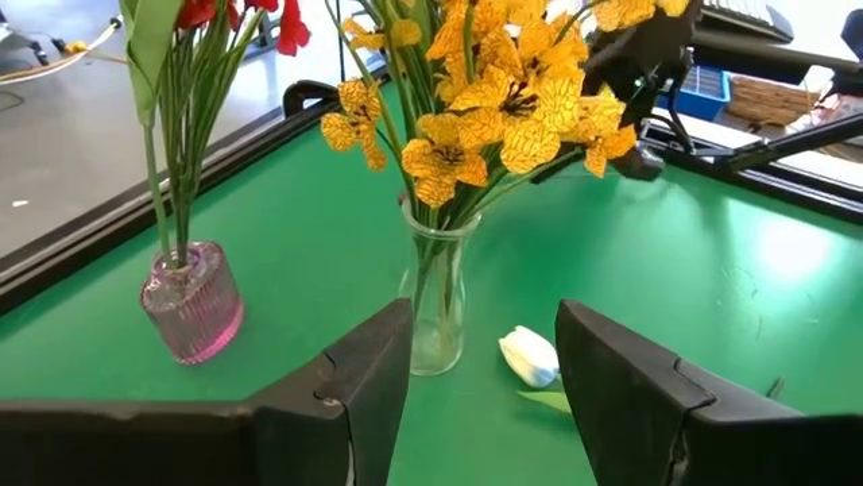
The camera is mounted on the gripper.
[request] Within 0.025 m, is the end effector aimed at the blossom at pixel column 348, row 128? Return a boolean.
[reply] False
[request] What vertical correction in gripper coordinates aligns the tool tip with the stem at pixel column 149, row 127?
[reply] Up 1.4 in
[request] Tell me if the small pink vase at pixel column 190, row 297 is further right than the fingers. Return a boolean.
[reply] False
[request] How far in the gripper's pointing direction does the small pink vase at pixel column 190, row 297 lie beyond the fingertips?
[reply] 6.7 in
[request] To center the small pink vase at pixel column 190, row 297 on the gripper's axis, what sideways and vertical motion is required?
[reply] Left 7.0 in, down 3.1 in
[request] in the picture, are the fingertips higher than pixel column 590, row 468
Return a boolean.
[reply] True
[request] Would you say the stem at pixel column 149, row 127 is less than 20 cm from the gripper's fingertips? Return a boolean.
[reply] False
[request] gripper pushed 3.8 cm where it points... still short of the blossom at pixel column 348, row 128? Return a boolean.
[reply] True
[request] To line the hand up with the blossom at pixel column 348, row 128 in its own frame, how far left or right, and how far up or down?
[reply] Left 1.8 in, up 1.6 in
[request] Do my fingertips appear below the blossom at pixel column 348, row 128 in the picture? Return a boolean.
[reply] True
